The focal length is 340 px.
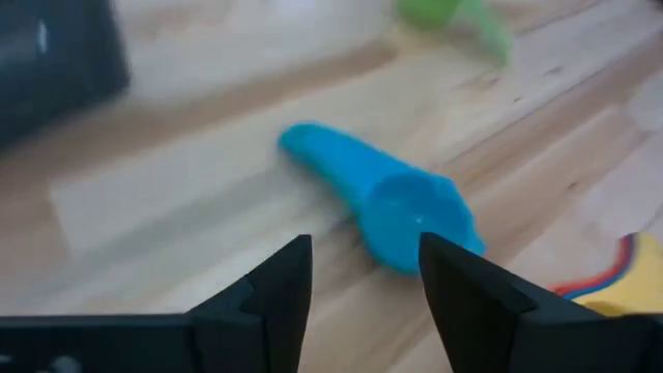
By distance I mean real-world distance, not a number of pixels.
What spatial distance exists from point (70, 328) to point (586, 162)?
0.34 metres

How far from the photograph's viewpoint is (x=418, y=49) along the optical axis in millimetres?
300

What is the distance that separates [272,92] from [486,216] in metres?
0.17

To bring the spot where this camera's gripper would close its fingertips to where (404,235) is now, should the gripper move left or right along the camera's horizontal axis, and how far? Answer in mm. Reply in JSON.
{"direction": "right", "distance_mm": 29}

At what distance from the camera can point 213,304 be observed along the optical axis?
6.3 cm

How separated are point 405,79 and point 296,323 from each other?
0.795 feet

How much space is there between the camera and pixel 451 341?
0.09 m

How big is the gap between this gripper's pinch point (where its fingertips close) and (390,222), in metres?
0.08

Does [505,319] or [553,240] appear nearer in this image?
[505,319]

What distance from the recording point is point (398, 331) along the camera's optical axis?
0.18 metres

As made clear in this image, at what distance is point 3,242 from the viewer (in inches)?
6.27

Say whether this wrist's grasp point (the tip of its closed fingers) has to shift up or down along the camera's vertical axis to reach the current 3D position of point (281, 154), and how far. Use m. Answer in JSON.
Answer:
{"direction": "up", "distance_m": 0.042}

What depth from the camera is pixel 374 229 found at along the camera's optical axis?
185mm

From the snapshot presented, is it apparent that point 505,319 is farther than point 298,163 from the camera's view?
No

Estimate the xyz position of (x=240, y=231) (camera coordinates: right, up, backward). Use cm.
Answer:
(-5.3, -2.3, -18.8)

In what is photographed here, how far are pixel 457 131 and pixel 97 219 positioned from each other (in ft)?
0.81

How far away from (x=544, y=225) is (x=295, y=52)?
0.23m

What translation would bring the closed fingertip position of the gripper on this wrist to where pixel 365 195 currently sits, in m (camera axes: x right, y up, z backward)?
(0.007, 0.016, -0.077)

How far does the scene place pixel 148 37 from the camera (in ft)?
0.78

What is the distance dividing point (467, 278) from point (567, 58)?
37.5cm

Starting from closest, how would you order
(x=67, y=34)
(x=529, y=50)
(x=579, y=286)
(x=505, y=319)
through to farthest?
(x=505, y=319) < (x=67, y=34) < (x=579, y=286) < (x=529, y=50)

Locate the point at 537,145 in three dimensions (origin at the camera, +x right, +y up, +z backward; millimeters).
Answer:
(167, 37, -275)

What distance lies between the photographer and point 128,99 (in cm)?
21.1

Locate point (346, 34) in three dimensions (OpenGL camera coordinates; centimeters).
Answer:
(1.0, 13.4, -28.7)

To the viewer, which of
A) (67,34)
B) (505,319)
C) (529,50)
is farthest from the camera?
(529,50)

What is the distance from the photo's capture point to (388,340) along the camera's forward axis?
0.586ft

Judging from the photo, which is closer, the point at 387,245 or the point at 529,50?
the point at 387,245
